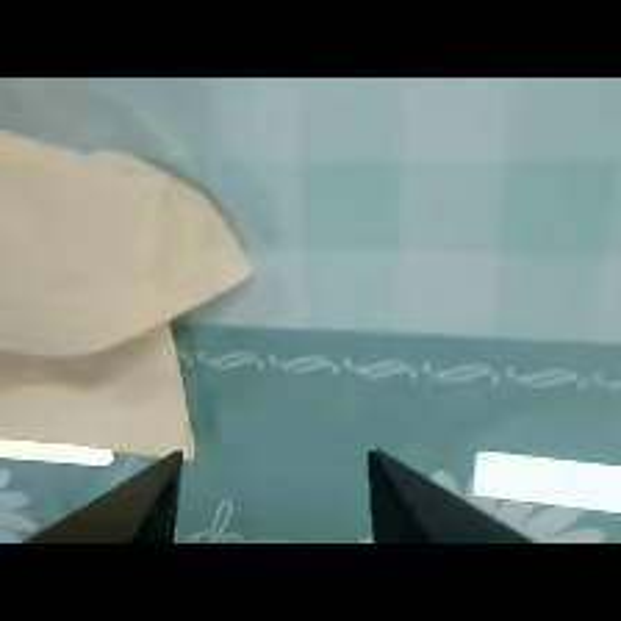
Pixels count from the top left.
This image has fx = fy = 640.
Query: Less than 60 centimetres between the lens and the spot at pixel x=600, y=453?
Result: yes
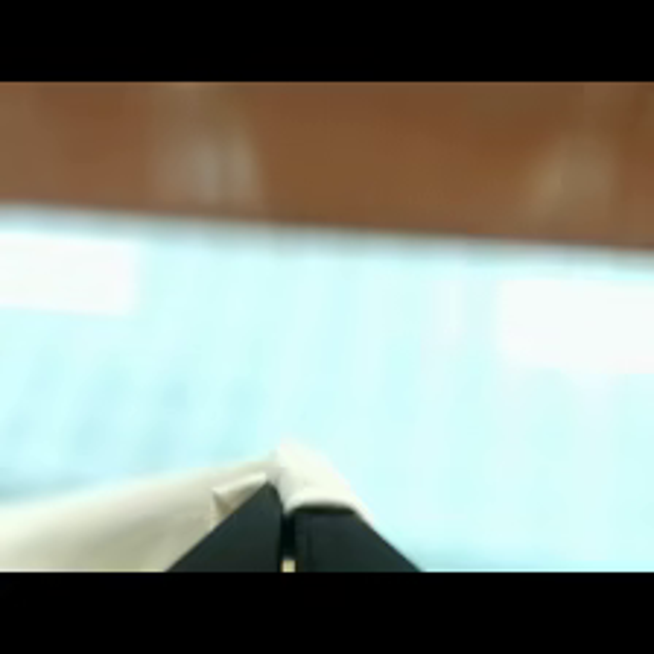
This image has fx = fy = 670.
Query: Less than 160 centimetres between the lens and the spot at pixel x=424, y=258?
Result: yes
